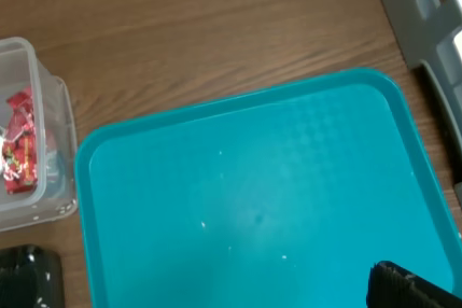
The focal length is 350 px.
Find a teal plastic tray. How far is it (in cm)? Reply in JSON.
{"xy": [261, 190], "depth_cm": 41.8}
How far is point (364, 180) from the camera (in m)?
0.413
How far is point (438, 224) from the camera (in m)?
0.392
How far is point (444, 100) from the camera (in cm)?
39.6
